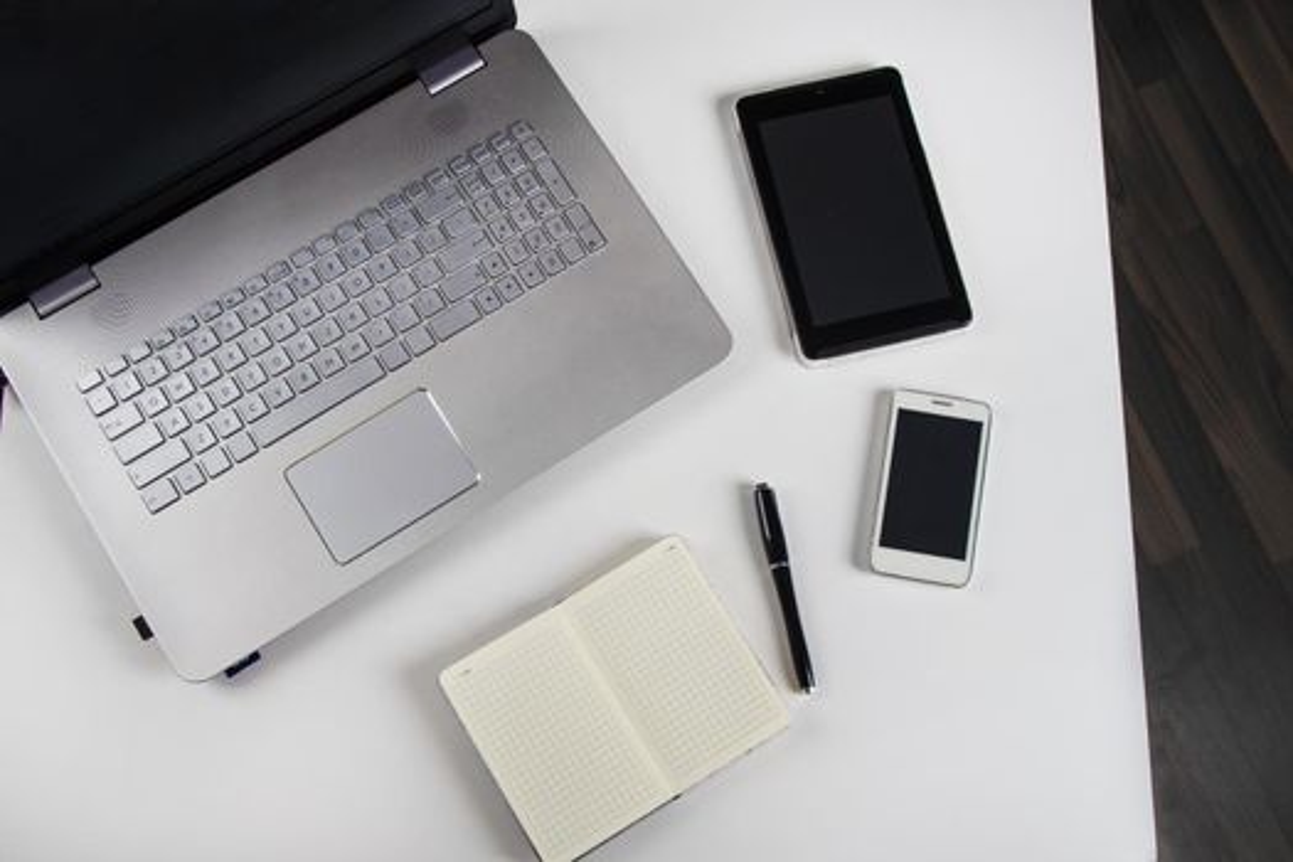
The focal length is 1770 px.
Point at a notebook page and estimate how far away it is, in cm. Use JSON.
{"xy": [676, 663], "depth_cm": 115.3}
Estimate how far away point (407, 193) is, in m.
1.202
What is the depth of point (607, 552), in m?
1.198
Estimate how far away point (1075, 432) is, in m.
1.212
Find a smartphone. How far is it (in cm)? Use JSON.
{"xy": [932, 488], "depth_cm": 119.1}
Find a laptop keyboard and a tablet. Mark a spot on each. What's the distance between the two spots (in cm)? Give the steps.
Laptop keyboard: at (338, 314), depth ≈ 118.4 cm
Tablet: at (853, 215), depth ≈ 121.1 cm
Difference in the image plane ≈ 35.5 cm
Depth difference = 121.1 − 118.4 = 2.7 cm
Distance = √(difference in the image plane² + depth difference²) = √(35.5² + 2.7²) = 35.6 cm
